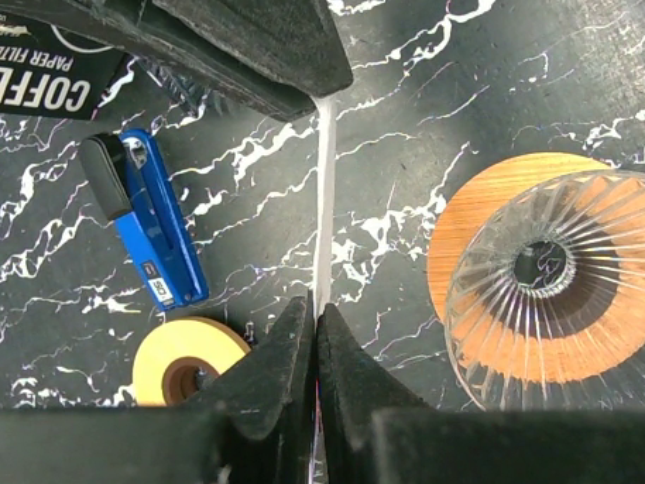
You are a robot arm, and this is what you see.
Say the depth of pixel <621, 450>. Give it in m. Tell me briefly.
From the viewpoint of this photo, pixel <621, 450> is 0.032 m away.
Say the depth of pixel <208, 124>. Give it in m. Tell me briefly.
From the viewpoint of this photo, pixel <208, 124> is 0.441 m away.
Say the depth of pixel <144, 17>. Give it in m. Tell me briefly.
From the viewpoint of this photo, pixel <144, 17> is 0.125 m away.
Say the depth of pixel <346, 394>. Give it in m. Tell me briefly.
From the viewpoint of this photo, pixel <346, 394> is 0.084 m away.
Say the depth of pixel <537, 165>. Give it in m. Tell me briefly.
From the viewpoint of this photo, pixel <537, 165> is 0.231 m away.
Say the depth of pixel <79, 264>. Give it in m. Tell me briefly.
From the viewpoint of this photo, pixel <79, 264> is 0.501 m away.
